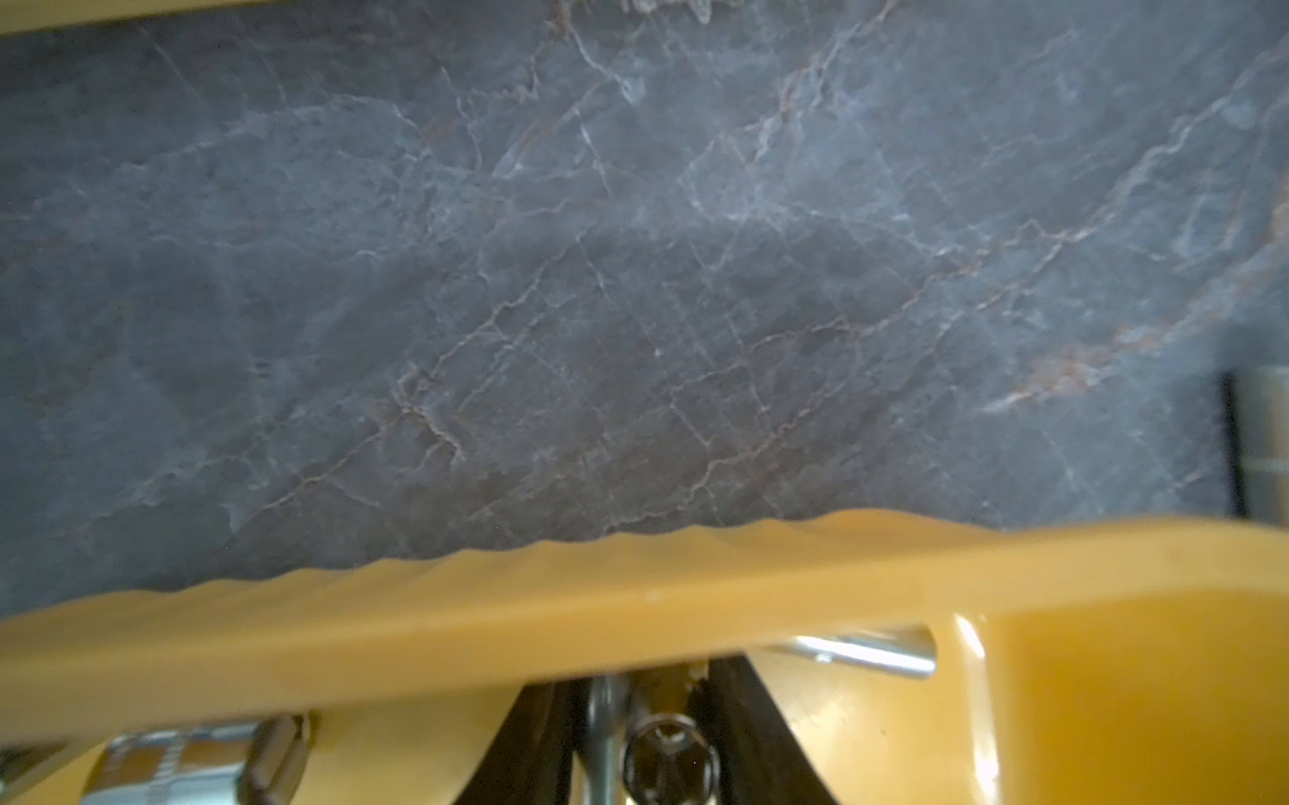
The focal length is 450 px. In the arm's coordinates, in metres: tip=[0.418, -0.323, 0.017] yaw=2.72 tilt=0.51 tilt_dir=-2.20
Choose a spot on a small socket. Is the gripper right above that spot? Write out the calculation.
Small socket: pixel (669, 762)
Where the gripper would land: (640, 662)
Offset right in the image: about 0.002 m
Offset up in the image: about -0.002 m
Image right, in the arm's axes = (cos(yaw), sin(yaw)) = (cos(2.72), sin(2.72)) = (-0.912, 0.409)
Image up, in the arm's axes = (-sin(yaw), cos(yaw)) = (-0.409, -0.912)
Move = offset right * image right + offset up * image up = 0.002 * (-0.912, 0.409) + (-0.002) * (-0.409, -0.912) = (-0.001, 0.003) m
Target = tip + move = (0.418, -0.323) + (-0.001, 0.003) = (0.417, -0.320) m
Length of the move = sqrt((-0.001)^2 + 0.003^2) = 0.003 m
Lined up (within 0.02 m)? 0.003 < 0.02, so yes
